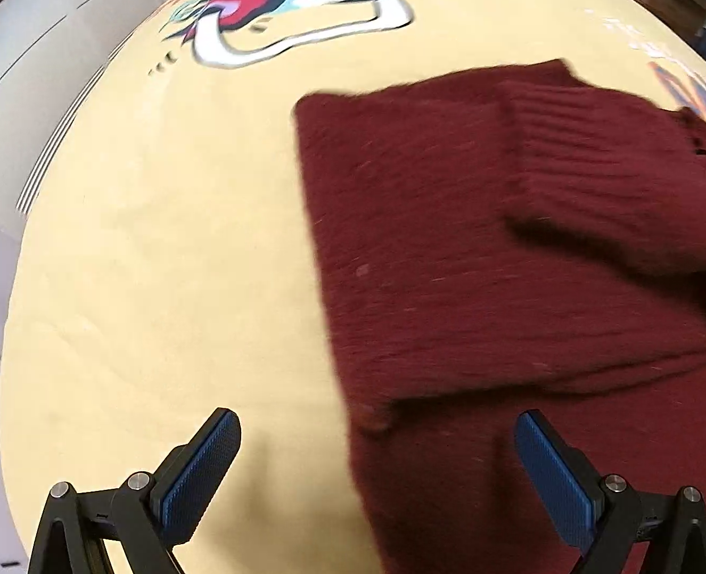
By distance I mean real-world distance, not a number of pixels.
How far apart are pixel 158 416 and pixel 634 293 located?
0.208 meters

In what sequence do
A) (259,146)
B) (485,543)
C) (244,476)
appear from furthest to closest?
1. (259,146)
2. (244,476)
3. (485,543)

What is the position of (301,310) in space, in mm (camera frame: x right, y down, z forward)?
(-20, 9, 123)

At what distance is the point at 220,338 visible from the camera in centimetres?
12.3

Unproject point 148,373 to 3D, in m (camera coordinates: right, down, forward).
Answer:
(-0.094, 0.037, 0.124)

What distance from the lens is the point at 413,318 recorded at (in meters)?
0.100

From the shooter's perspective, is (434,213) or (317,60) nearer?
(434,213)

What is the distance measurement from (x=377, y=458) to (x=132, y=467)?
0.385 feet

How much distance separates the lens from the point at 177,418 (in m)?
0.115

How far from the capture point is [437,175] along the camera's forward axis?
11.3 cm

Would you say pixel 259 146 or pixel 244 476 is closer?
pixel 244 476

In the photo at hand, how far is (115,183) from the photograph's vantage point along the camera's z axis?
0.179m

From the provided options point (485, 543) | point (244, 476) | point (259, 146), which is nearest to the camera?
point (485, 543)

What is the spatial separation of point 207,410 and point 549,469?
0.122m

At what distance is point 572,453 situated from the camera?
63mm

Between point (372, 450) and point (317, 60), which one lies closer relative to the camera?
point (372, 450)

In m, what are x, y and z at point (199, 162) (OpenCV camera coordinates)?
(-0.088, -0.072, 0.162)

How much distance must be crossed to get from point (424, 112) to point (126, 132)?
246 millimetres

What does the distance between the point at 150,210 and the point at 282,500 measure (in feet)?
0.533

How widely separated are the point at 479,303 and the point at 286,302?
7.1 cm

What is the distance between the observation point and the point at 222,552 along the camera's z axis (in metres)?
0.093

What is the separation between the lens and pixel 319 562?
0.088 m

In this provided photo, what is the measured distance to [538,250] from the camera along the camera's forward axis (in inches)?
4.08
